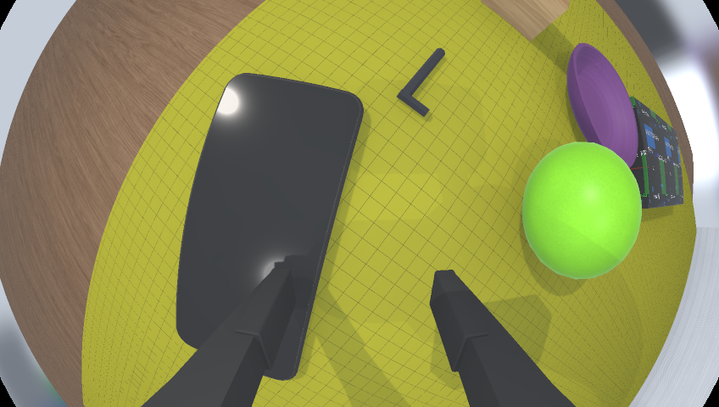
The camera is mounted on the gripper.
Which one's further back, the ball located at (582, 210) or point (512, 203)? point (512, 203)
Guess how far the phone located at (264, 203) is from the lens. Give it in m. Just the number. 0.102
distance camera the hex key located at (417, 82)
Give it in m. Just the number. 0.111
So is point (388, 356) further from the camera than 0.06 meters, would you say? yep
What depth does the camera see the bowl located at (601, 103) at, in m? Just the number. 0.124
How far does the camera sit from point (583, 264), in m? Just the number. 0.069
